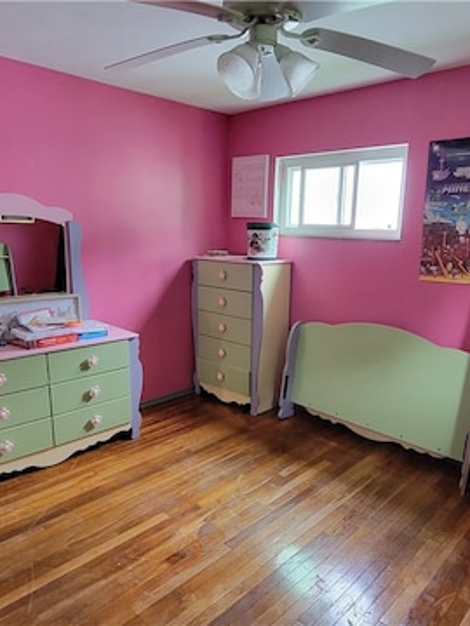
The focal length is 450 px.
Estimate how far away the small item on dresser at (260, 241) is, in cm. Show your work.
Opposite edges: (262, 222), (262, 259)
True size ~ 25.1 cm
Size in the image = 259 - 222 = 37 px
Depth = focal length * true size / size in the image = 450 * 25.1 / 37 = 305.3 cm
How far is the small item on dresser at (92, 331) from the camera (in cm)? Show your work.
Opposite edges: (76, 331), (107, 327)
True size ~ 17.3 cm
Size in the image = sqrt((107 - 76)**2 + (331 - 327)**2) = 31 px
Depth = focal length * true size / size in the image = 450 * 17.3 / 31 = 251.1 cm
